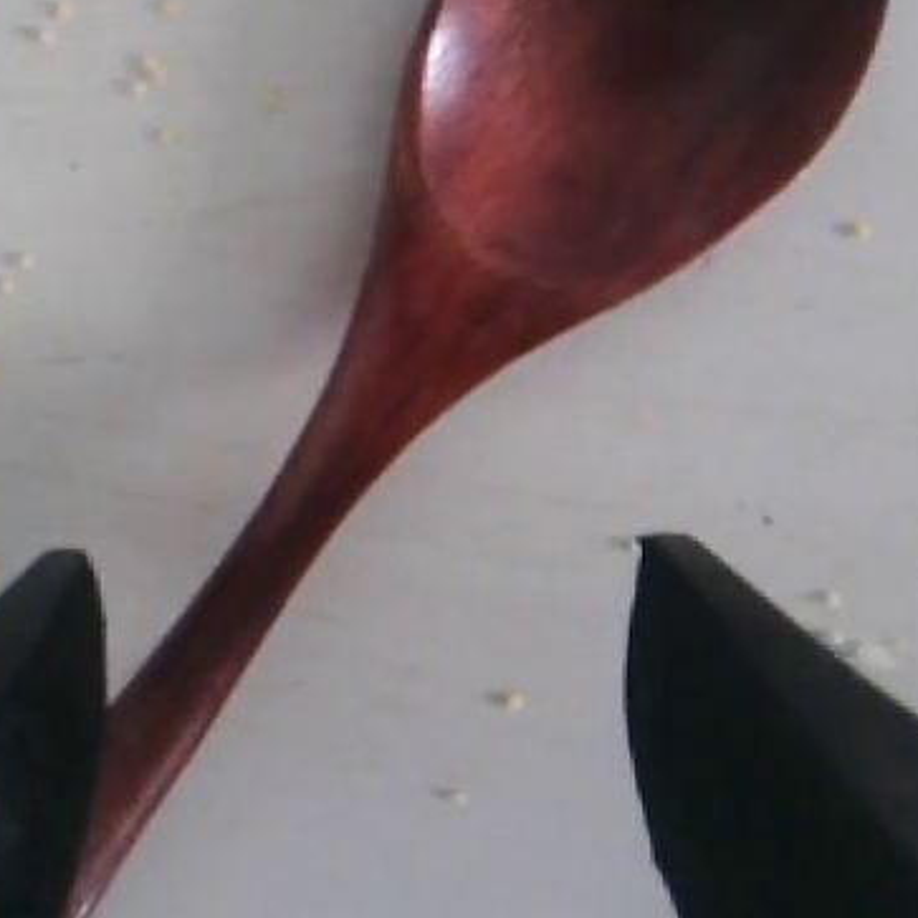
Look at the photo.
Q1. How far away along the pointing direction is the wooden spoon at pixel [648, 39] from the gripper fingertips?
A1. around 29 millimeters

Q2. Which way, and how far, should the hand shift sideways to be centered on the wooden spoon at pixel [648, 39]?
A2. right by 30 millimeters

